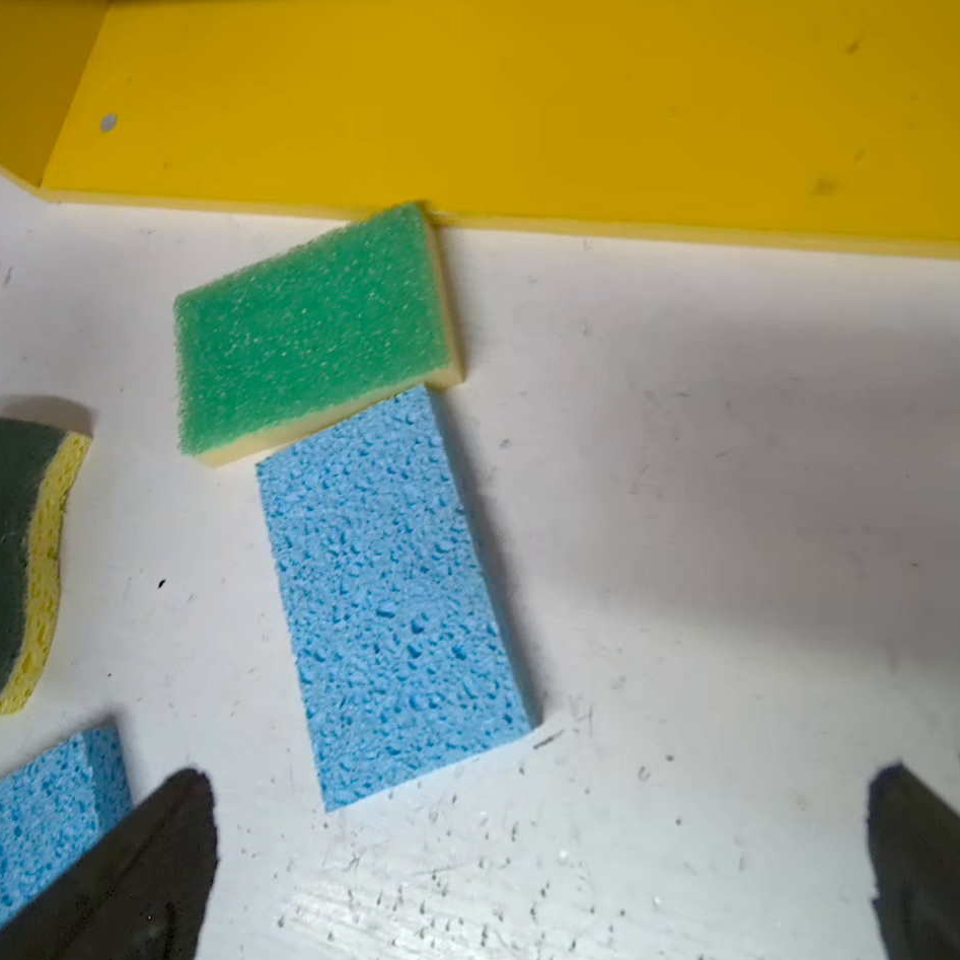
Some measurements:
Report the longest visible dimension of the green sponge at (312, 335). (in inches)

4.5 inches.

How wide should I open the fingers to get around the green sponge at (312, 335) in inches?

2.8 inches.

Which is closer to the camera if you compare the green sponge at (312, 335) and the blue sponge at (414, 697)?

The blue sponge.

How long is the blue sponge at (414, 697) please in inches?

4.6 inches.

